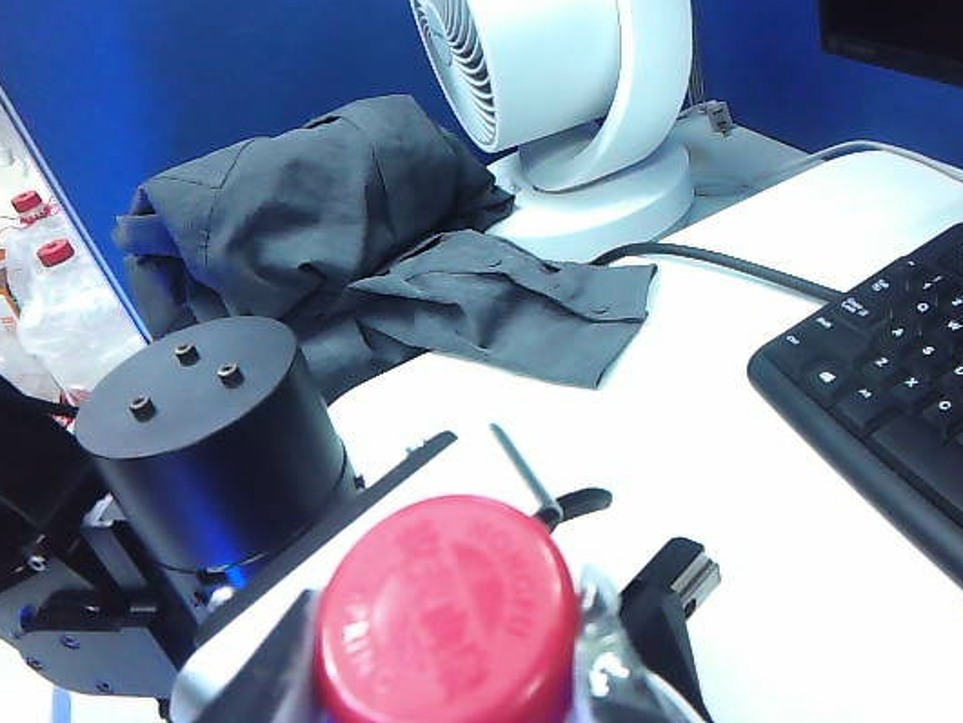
**Distance between end-effector fingertips and the cap seen at (447, 604) (metres)? Tell me briefly.**
The distance separating the cap seen at (447, 604) from the fingertips is 0.006 metres.

